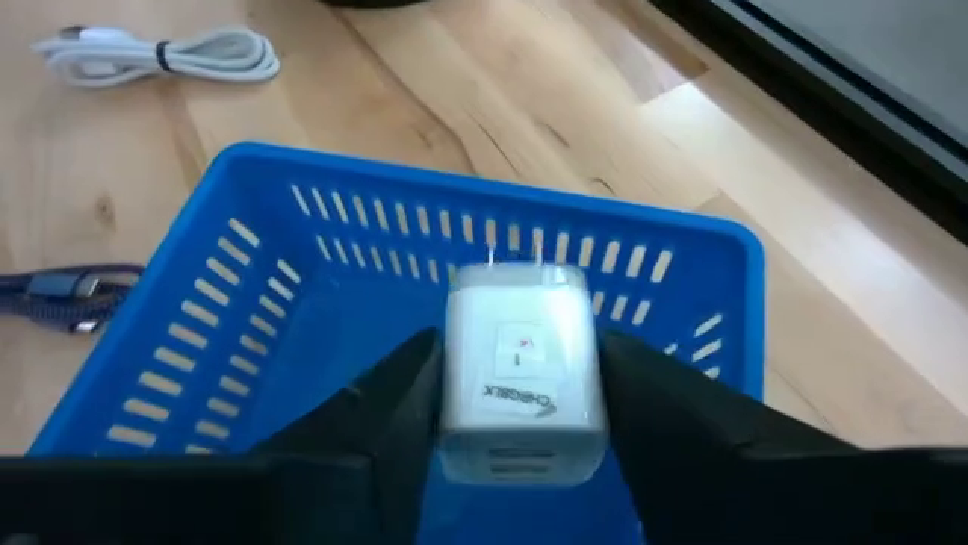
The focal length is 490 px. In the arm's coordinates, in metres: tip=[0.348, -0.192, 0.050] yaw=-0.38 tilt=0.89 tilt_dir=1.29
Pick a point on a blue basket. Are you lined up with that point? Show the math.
Blue basket: pixel (313, 249)
Where the gripper would land if lowered straight down: (528, 352)
Offset right in the image ≈ -0.072 m
Offset up in the image ≈ 0.052 m
Image right, in the arm's axes = (cos(yaw), sin(yaw)) = (cos(-0.38), sin(-0.38)) = (0.929, -0.371)
Image up, in the arm's axes = (-sin(yaw), cos(yaw)) = (0.371, 0.929)
Move = offset right × image right + offset up × image up = -0.072 × (0.929, -0.371) + 0.052 × (0.371, 0.929) = (-0.048, 0.075) m
Target = tip + move = (0.348, -0.192) + (-0.048, 0.075) = (0.300, -0.117) m
Length of the move = √((-0.048)² + 0.075²) = 0.089 m
Lined up (within 0.02 m)? 0.089 ≥ 0.02, so no
